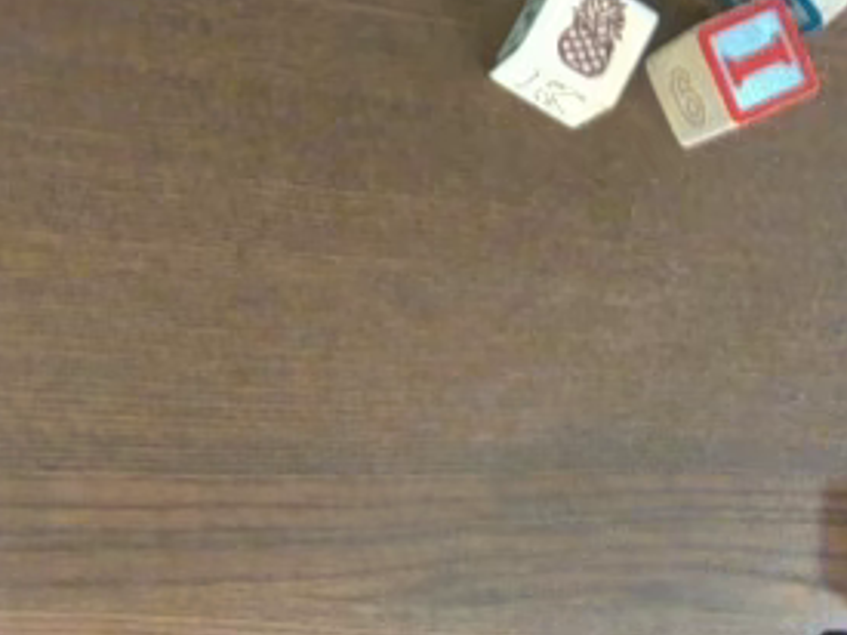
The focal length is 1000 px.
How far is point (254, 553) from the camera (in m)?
0.284
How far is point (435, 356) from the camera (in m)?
0.294
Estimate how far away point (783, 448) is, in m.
0.312
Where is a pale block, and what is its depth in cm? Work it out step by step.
Location: (586, 26)
Edge pixels: (521, 13), (629, 78)
Apparent size = sqrt((629 - 521)^2 + (78 - 13)^2) = 126 px
Actual size: about 3.5 cm
Distance = focal length * actual size / apparent size = 1000 * 3.5 / 126 = 27.8 cm
